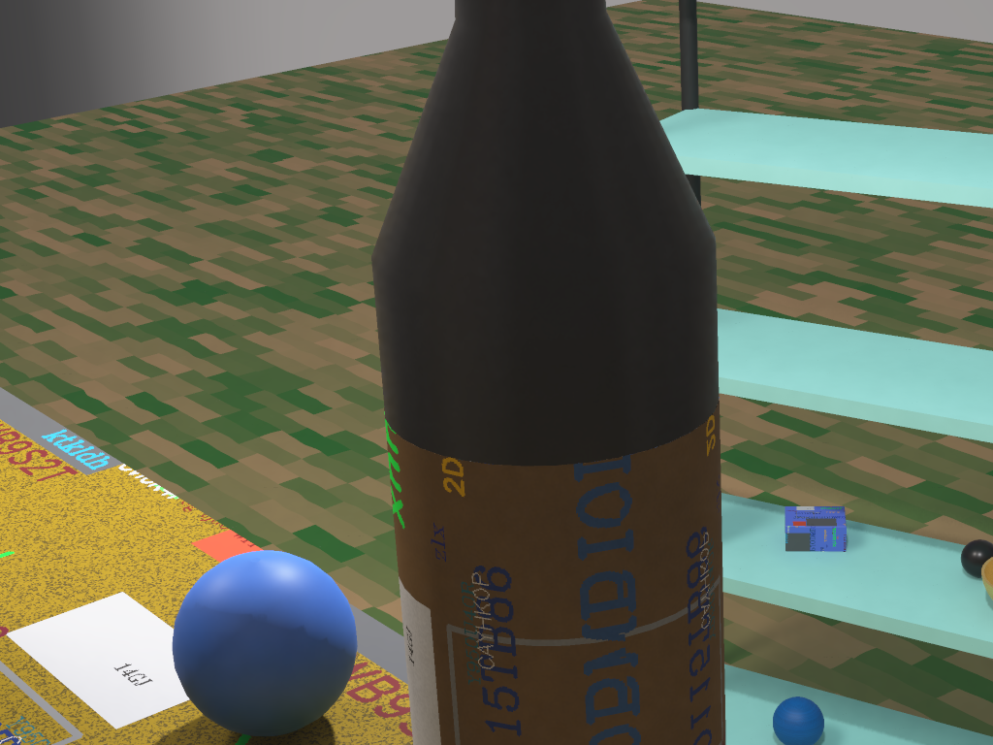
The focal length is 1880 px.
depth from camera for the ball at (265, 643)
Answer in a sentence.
From the viewpoint of this photo, the ball at (265, 643) is 55.3 cm away.
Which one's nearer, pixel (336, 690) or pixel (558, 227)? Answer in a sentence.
Between pixel (336, 690) and pixel (558, 227), the one more in the foreground is pixel (558, 227).
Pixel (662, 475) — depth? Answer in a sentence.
The distance between the lens and pixel (662, 475) is 40.0 cm.
